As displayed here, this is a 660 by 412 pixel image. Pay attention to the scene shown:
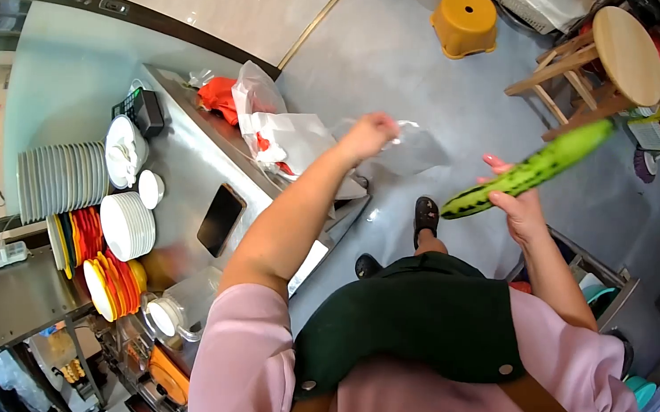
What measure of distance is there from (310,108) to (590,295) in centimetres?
140.1

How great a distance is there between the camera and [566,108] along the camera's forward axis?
0.861 meters

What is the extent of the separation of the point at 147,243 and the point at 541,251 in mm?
871

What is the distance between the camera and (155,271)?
2.394ft

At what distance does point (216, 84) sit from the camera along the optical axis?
71.4 cm

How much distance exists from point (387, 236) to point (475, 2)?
3.708 ft

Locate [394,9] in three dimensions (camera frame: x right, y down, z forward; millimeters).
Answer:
(282, -938, 1025)

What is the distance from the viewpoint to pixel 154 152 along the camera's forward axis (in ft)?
2.096

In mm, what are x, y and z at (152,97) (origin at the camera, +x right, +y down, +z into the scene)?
(-500, -284, 590)

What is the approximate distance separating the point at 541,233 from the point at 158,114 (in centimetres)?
84.9

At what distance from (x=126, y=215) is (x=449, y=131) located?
1.257 m

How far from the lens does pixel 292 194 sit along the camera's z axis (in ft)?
1.157

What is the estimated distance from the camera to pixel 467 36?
0.854 m

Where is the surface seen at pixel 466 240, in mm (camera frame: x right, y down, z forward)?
(624, 166, 1143)

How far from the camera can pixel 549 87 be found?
89.2cm

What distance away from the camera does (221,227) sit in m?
0.565

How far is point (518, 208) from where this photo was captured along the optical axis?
0.293 meters

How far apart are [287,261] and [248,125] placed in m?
0.450
